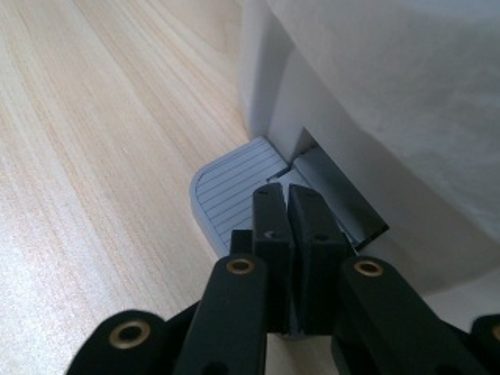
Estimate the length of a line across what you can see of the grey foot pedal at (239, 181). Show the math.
Physical size ~ 3.9 cm
Edges: (200, 226), (271, 146)
Apparent size = sqrt((271 - 200)**2 + (226 - 146)**2) = 107 px
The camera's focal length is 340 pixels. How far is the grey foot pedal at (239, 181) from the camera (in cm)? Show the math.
Distance from the camera = focal length * physical size / apparent size = 340 * 3.9 / 107 = 12.4 cm
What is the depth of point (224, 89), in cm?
15.3
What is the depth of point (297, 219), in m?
0.080
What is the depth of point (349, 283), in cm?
6.0
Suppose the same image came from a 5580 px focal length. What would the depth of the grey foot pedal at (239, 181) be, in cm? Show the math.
Distance from the camera = focal length * physical size / apparent size = 5580 * 3.9 / 107 = 203.4 cm
